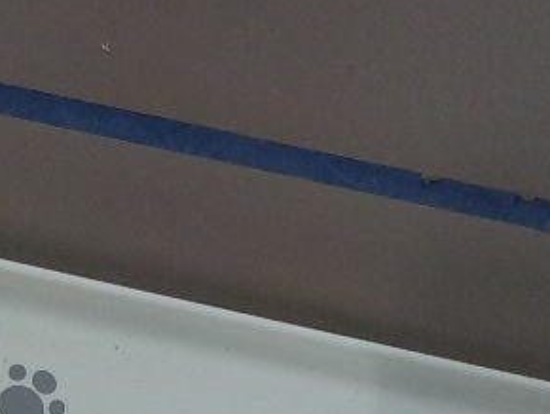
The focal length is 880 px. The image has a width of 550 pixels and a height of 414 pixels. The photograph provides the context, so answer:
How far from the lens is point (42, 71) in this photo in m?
0.274

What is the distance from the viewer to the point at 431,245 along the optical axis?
28.4cm

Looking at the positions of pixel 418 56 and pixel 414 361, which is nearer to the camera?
pixel 414 361

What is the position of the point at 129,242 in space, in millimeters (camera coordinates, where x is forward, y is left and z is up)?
(270, 45, -11)

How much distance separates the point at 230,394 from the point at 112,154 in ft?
0.270

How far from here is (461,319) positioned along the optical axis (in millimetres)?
282

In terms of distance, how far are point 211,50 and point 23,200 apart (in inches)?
3.01

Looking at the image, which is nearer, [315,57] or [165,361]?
[165,361]

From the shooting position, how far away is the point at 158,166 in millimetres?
275

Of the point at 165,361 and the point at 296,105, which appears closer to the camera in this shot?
the point at 165,361

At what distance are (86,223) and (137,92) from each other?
45mm

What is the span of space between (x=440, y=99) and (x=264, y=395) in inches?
4.33

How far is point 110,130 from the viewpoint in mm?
275

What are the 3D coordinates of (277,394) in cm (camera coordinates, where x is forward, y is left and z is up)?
(26.8, -0.1, -5.7)

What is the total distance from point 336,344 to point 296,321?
1.6cm

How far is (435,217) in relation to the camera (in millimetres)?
286

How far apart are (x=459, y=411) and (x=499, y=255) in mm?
50

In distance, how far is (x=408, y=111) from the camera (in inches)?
11.41

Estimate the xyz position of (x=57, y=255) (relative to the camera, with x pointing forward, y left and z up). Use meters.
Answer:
(0.266, 0.067, -0.015)

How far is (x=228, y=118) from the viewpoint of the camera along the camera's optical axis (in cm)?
28.1

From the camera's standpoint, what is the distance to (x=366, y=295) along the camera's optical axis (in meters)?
0.279
